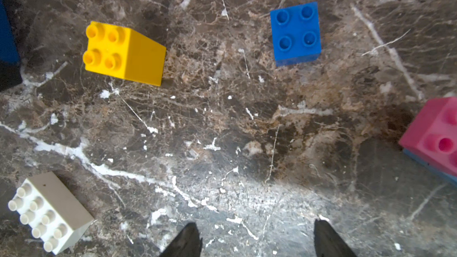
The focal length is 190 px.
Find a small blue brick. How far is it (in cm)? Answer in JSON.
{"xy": [295, 21], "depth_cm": 12.7}
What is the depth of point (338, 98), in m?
0.14
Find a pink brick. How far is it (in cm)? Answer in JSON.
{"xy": [452, 135], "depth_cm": 10.1}
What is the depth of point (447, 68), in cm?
13.3
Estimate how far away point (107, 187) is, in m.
0.18
